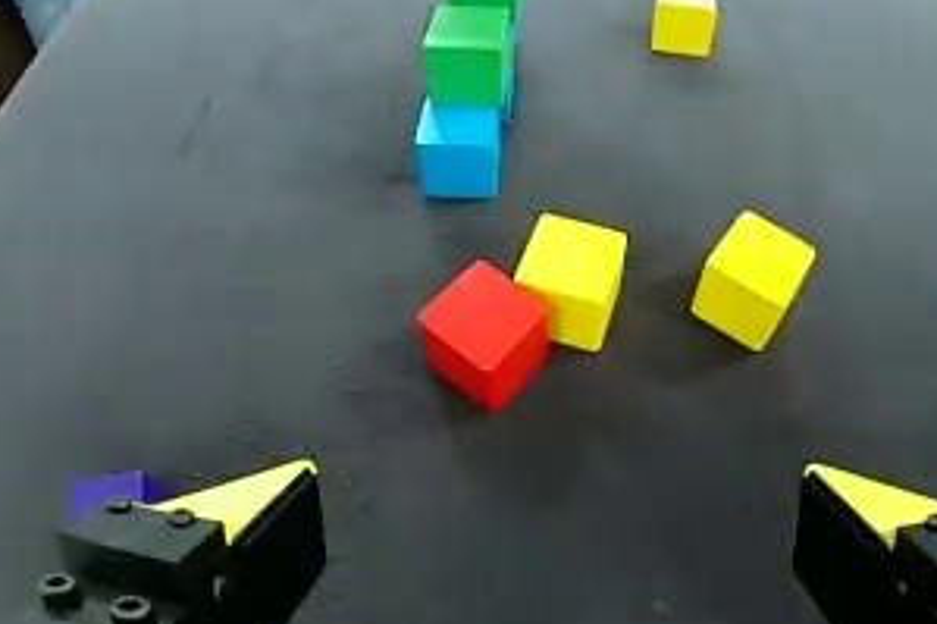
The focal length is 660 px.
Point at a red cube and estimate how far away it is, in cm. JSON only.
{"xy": [487, 330], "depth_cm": 19.6}
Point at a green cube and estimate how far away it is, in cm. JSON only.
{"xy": [468, 48], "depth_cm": 23.9}
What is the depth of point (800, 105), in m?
0.31
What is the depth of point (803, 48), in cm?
34.6
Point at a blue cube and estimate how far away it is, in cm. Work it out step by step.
Location: (452, 133)
Opposite edges: (457, 108), (457, 199)
Apparent size = 199 - 108 = 91 px
Real size ≈ 3.6 cm
Distance = focal length · real size / apparent size = 660 · 3.6 / 91 = 26.1 cm
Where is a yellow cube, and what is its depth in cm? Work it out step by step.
Location: (571, 264)
Opposite edges: (551, 334), (584, 223)
Apparent size = √((584 - 551)² + (334 - 223)²) = 116 px
Real size ≈ 3.8 cm
Distance = focal length · real size / apparent size = 660 · 3.8 / 116 = 21.6 cm
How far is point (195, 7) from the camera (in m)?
0.38
